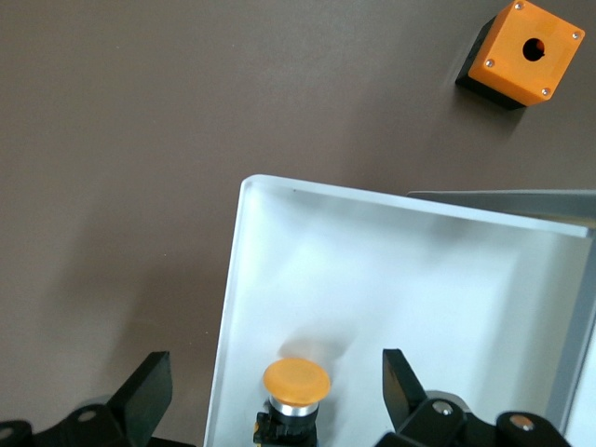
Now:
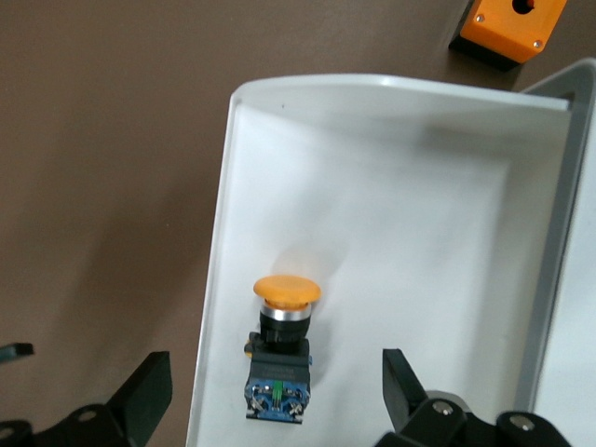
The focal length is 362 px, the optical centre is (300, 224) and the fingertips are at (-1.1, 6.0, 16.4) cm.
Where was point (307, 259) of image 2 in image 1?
[315, 341]
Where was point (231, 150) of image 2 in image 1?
[241, 234]
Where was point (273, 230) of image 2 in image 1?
[282, 313]
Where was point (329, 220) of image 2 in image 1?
[338, 304]
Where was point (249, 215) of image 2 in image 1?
[257, 299]
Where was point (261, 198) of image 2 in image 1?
[270, 282]
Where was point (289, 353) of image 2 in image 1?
[298, 442]
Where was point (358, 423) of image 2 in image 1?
out of view
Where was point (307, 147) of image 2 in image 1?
[318, 232]
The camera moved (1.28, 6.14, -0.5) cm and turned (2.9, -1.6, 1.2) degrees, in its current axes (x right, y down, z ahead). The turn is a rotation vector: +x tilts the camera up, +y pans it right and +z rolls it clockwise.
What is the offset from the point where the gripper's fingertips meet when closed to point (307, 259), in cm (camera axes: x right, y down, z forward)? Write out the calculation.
Same point in image 1: (315, 341)
Lens distortion: small
Corrected for the turn = (315, 341) rotated by (-2.9, 1.6, -1.2) degrees = (328, 361)
Disparity in y = 361 − 259 = 102 px
Pixels from centre = 361 − 224 = 137 px
Depth = (focal length × move down − pixels from centre × move ahead) ÷ disparity = (362 × 6.14 − 137 × (-0.5)) ÷ 102 = (2222.68 − (-68.5)) ÷ 102 = 2291.18 ÷ 102 = 22.5 cm
Right of the camera = (x − centre x) × depth ÷ focal length = (307 − 300) × 22.5 ÷ 362 = 0.4 cm
Down from the camera = (y − centre y) × depth ÷ focal length = (259 − 224) × 22.5 ÷ 362 = 2.2 cm
From the fingertips = (right, down, depth) − fingertips = (0.4, 2.2, 22.5) − (-1.1, 6.0, 16.4) = (1.5, -3.8, 6.1) cm
Between the fingers? no
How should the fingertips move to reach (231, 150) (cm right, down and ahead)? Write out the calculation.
Same point in image 1: (241, 234)
Lens distortion: small
Corrected for the turn = (241, 234) rotated by (-2.9, 1.6, -1.2) degrees = (252, 253)
Disparity in y = 253 − 150 = 103 px
Pixels from centre = 253 − 224 = 29 px
Depth = (focal length × move down − pixels from centre × move ahead) ÷ disparity = (362 × 6.14 − 29 × (-0.5)) ÷ 103 = (2222.68 − (-14.5)) ÷ 103 = 2237.18 ÷ 103 = 21.7 cm
Right of the camera = (x − centre x) × depth ÷ focal length = (231 − 300) × 21.7 ÷ 362 = -4.1 cm
Down from the camera = (y − centre y) × depth ÷ focal length = (150 − 224) × 21.7 ÷ 362 = -4.4 cm
From the fingertips = (right, down, depth) − fingertips = (-4.1, -4.4, 21.7) − (-1.1, 6.0, 16.4) = (-3.0, -10.4, 5.3) cm
Between the fingers? no
